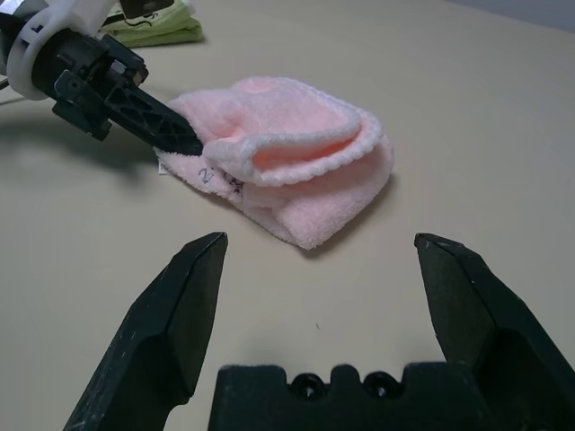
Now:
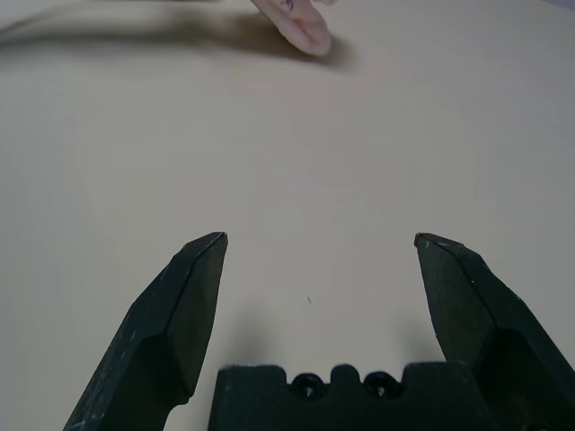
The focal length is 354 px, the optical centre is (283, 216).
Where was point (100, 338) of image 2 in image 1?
hidden
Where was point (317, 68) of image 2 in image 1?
hidden
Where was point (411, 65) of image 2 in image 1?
[388, 88]
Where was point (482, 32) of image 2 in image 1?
[453, 50]
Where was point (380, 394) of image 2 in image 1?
on the gripper
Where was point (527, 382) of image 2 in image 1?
on the gripper
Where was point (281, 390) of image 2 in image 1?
on the gripper
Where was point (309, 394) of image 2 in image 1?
on the gripper
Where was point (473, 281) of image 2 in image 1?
on the gripper
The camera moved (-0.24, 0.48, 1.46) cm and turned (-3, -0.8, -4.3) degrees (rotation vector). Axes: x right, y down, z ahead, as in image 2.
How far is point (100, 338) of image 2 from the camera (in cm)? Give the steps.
Match in image 1: hidden, so can't triangulate
Depth ≈ 13.8 cm
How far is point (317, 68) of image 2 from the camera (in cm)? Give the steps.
Match in image 1: hidden, so can't triangulate
Depth ≈ 35.6 cm
